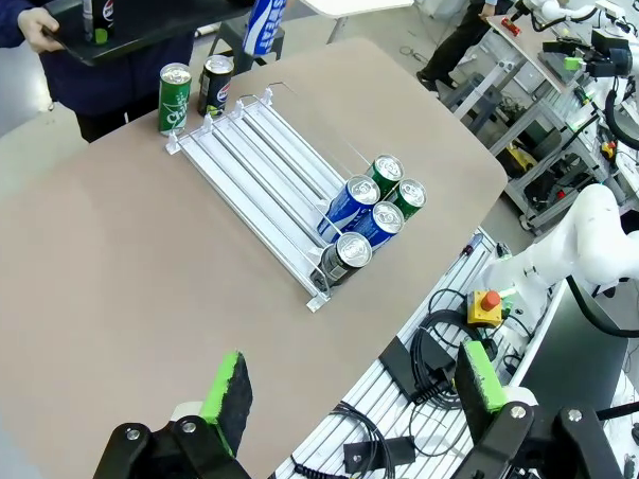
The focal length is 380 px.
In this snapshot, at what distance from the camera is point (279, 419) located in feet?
1.651

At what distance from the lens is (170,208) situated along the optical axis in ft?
1.908

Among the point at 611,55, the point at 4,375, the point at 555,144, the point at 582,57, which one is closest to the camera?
the point at 4,375

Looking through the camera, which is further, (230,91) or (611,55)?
(230,91)

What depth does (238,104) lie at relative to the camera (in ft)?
2.295

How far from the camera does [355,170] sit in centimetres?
75.6

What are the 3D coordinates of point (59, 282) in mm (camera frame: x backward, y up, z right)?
(-468, -60, -378)

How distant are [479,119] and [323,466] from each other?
2.145 metres

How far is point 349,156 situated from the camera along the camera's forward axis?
76.7cm

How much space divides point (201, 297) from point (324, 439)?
0.352m

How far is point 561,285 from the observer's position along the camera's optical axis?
3.220 ft

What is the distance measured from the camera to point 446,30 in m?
3.314

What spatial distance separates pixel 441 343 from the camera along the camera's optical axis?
82.5 centimetres

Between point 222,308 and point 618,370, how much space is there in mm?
1143

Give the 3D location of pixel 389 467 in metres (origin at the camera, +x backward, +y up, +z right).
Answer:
(-0.623, -0.426, 0.130)

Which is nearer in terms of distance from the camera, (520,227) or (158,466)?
(158,466)

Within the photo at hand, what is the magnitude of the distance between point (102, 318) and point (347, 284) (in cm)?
39.0

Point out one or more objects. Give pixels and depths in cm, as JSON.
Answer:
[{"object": "bench", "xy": [113, 254], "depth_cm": 51.8}, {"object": "rack", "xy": [251, 149], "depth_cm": 68.1}]
